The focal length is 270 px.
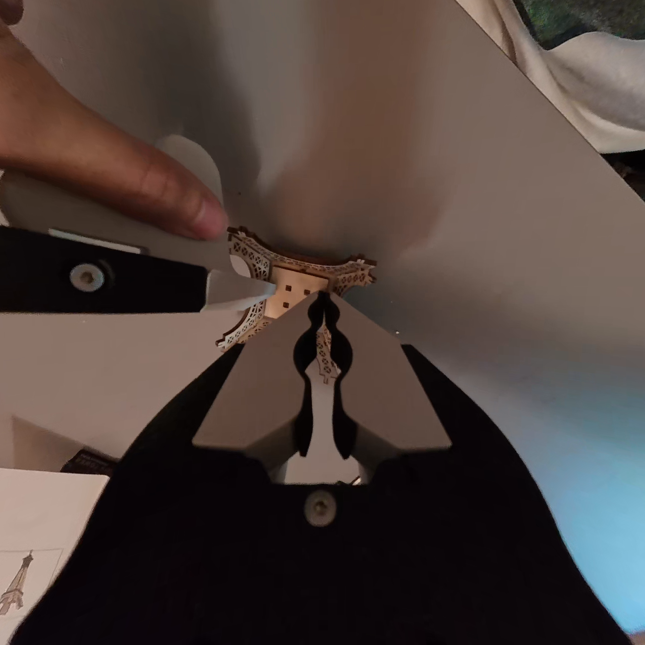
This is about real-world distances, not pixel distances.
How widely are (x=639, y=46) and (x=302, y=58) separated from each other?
0.17m

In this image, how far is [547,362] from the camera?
0.18 m

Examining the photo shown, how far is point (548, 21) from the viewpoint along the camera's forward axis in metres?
0.12

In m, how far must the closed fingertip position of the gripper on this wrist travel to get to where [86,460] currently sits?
0.27

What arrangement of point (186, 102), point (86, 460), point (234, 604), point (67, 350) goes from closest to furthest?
point (234, 604) < point (186, 102) < point (67, 350) < point (86, 460)

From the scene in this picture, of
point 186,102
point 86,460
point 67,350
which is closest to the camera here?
point 186,102

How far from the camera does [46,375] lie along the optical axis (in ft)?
0.69

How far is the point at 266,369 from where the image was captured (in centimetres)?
8.6

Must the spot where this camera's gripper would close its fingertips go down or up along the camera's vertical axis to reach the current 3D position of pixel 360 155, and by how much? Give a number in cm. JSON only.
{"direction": "up", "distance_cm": 6.7}

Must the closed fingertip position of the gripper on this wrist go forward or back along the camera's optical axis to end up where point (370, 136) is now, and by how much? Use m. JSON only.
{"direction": "back", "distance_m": 0.025}

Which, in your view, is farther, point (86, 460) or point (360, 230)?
point (86, 460)

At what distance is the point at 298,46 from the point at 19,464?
413 mm

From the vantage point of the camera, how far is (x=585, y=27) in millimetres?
115

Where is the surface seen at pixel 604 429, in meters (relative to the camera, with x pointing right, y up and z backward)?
(0.211, -0.080, -0.202)

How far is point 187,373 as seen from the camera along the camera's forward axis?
0.660 feet

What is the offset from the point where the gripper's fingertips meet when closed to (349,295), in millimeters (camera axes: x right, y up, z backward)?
(17, 2, -13)

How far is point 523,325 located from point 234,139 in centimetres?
19.4

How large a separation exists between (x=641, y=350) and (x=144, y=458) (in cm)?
26.5

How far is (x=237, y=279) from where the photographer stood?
10.7cm

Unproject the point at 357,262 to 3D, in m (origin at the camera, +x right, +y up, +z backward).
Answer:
(0.016, 0.028, -0.126)

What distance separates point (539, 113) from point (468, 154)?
0.102 feet

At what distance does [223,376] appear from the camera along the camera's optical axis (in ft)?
0.27

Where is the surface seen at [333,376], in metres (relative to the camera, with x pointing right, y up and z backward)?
(0.006, -0.031, -0.157)

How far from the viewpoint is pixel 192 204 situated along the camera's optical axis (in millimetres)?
84

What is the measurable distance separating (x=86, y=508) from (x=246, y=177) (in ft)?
0.99

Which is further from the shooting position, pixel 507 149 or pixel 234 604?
pixel 507 149

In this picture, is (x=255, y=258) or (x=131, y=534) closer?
(x=131, y=534)
